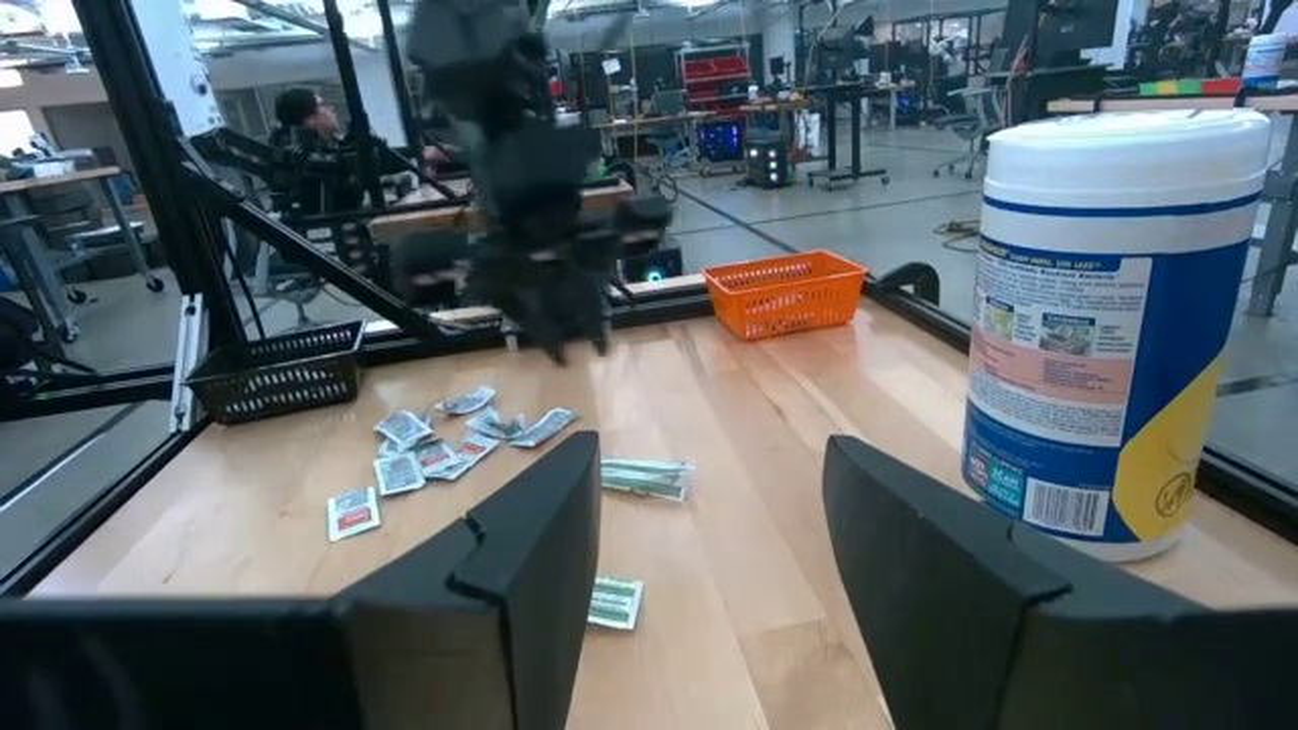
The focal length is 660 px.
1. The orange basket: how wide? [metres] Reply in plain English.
Something like 0.157m.
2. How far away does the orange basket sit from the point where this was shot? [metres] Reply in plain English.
I'd say 0.679m.
